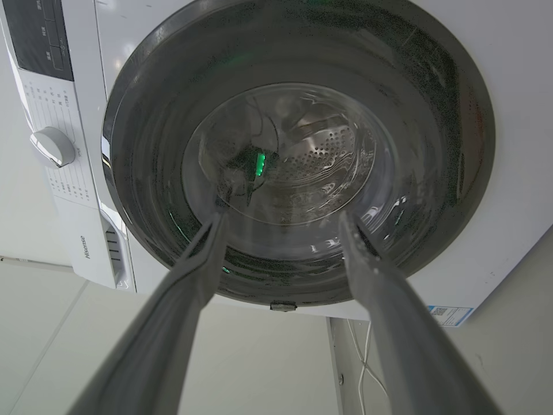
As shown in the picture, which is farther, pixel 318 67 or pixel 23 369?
pixel 23 369

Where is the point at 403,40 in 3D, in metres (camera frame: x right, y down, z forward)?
(0.127, -0.168, 0.275)

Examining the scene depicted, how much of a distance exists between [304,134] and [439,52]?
0.202 metres

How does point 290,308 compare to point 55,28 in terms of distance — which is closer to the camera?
point 55,28

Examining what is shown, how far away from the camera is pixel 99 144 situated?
1.336ft

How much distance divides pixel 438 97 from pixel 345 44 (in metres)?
0.121

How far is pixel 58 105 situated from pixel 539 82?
25.06 inches

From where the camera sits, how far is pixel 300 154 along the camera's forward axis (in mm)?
456

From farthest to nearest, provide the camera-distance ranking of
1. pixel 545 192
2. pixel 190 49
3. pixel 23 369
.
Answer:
pixel 23 369 → pixel 545 192 → pixel 190 49

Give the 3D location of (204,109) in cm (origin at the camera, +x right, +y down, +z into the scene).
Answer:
(-8.4, -11.4, 32.8)

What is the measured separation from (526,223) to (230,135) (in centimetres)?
51.5

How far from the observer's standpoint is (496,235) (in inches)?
18.80

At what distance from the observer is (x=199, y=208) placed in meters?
0.447

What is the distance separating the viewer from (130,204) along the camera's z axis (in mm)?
404

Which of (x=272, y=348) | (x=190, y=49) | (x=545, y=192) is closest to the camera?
(x=190, y=49)

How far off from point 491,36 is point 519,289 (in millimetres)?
487

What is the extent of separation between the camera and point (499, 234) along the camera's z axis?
1.568 feet

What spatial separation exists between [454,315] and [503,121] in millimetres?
453

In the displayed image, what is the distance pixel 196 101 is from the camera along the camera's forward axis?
1.054 ft

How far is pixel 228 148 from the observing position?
42.1cm

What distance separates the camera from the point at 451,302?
1.938 feet

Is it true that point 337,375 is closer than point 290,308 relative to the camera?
No

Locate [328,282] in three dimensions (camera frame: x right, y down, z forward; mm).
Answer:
(92, 133, 502)
